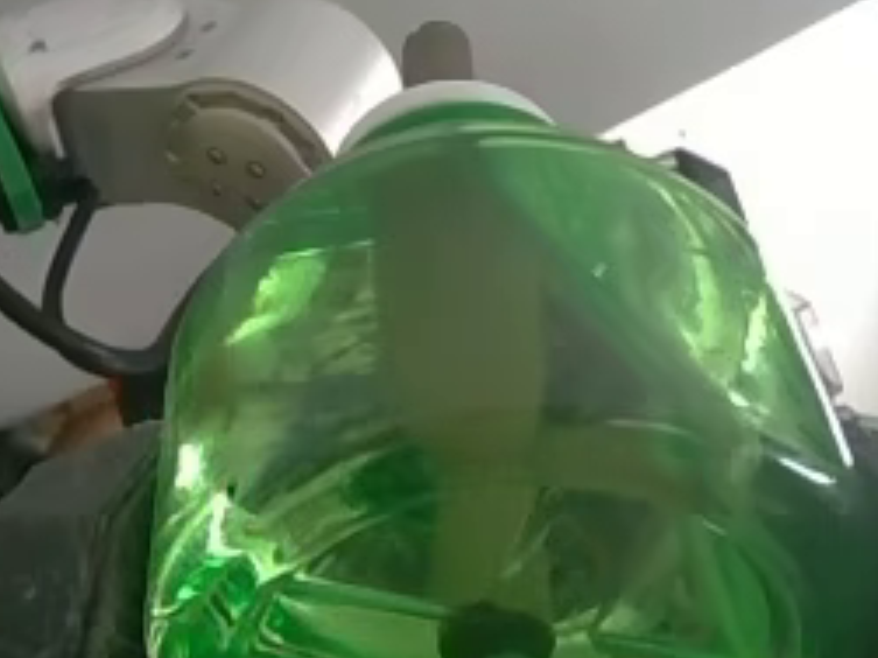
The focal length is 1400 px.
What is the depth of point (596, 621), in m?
0.080
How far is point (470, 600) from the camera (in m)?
0.080
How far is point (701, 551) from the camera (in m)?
0.077
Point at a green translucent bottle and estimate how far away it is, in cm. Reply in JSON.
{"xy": [512, 572], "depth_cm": 7.8}
